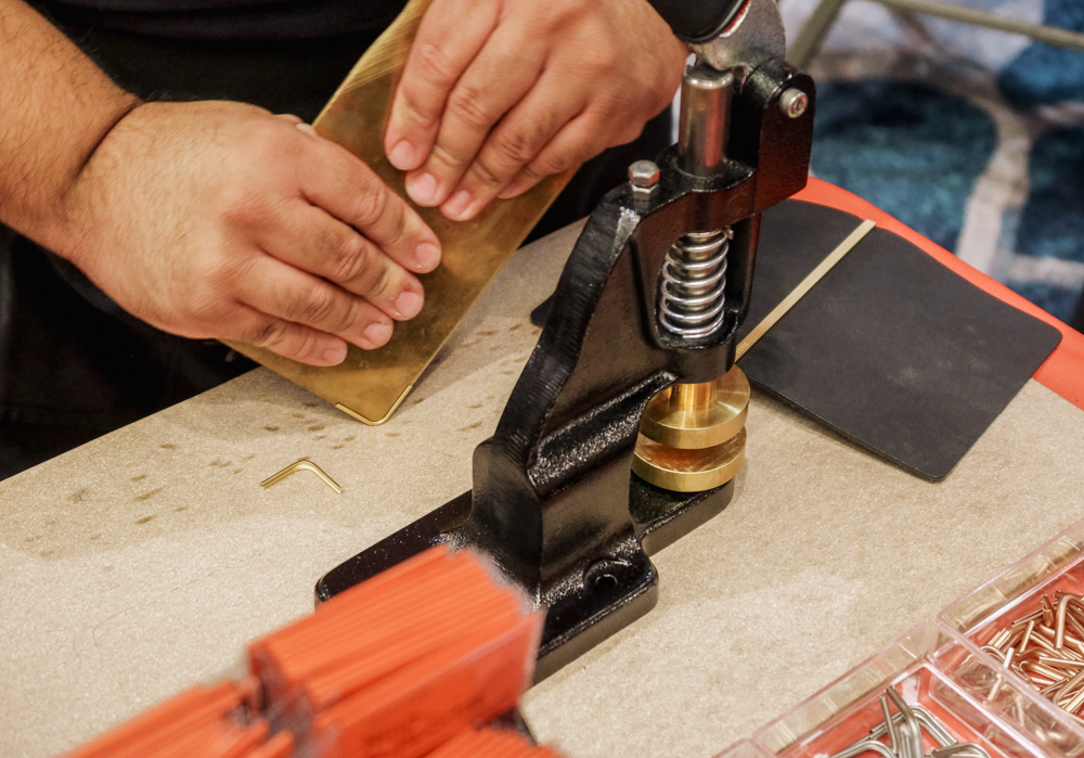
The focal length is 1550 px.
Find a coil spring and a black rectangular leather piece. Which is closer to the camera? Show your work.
Coil spring: pixel (694, 284), depth ≈ 65.6 cm
Black rectangular leather piece: pixel (886, 342), depth ≈ 81.0 cm
Comparison: 65.6 < 81.0
Closer: coil spring
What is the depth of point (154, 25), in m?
0.80
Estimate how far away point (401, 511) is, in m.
0.74
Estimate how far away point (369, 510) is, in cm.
74.0
